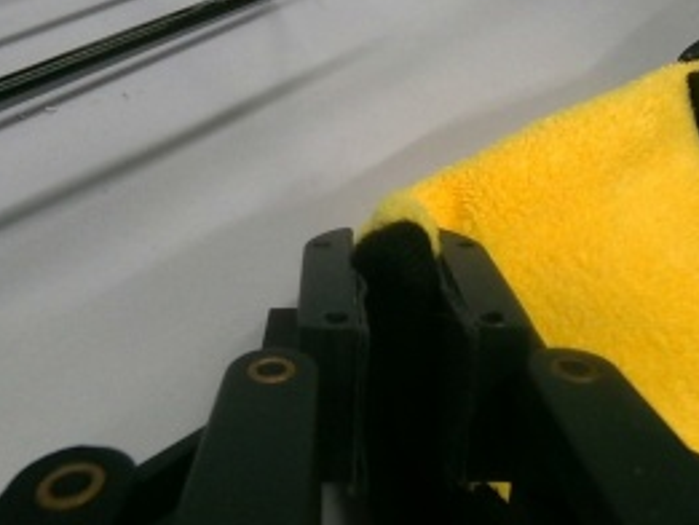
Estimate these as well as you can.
1. Measure how far pixel <89, 435> and pixel <314, 400> are from each other. (in centimetres) Reply in plain English.
They're about 5.5 cm apart.
2. Depth of pixel <180, 167> from the viewer? (in centimetres) Reply in plain English.
It's roughly 12.2 cm from the lens.
3. Compute the depth of pixel <314, 400> in camera coordinates. (in centimetres) Reply in plain English.
I'd estimate 6.4 cm.
